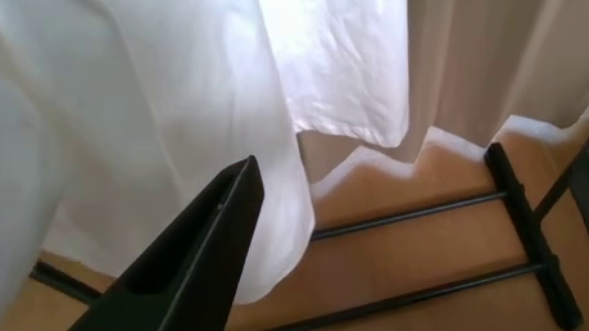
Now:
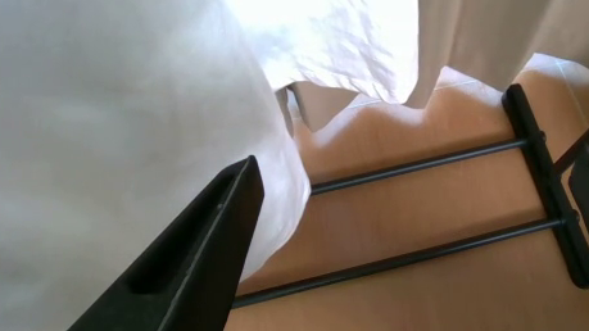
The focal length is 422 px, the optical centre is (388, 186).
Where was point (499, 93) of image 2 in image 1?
[481, 150]
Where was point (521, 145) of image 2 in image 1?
[503, 196]
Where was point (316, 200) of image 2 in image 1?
[314, 246]
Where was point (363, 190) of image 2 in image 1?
[358, 237]
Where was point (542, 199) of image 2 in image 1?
[524, 245]
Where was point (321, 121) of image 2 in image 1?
[321, 173]
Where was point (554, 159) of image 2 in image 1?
[533, 207]
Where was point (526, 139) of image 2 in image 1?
[507, 191]
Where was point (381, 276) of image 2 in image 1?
[375, 318]
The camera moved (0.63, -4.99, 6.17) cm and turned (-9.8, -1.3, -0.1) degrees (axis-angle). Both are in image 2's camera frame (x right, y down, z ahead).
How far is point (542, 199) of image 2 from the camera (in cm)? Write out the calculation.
Same point in image 1: (524, 245)
Lens distortion: small
Corrected for the turn = (524, 245) rotated by (9.8, 1.3, 0.1) degrees = (533, 173)
Disparity in y = 173 - 199 = -26 px
Pixels from centre = 173 - 186 = -13 px
Depth = (focal length * move down - pixels from centre * move ahead) / disparity = (422 * (-4.99) - (-13) * 6.17) / (-26) = (-2105.78 - (-80.21)) / (-26) = -2025.57 / (-26) = 77.9 cm
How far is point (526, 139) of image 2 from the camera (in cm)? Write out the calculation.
Same point in image 1: (507, 191)
Lens distortion: small
Corrected for the turn = (507, 191) rotated by (9.8, 1.3, 0.1) degrees = (519, 118)
Disparity in y = 118 - 139 = -21 px
Pixels from centre = 118 - 186 = -68 px
Depth = (focal length * move down - pixels from centre * move ahead) / disparity = (422 * (-4.99) - (-68) * 6.17) / (-21) = (-2105.78 - (-419.56)) / (-21) = -1686.22 / (-21) = 80.3 cm
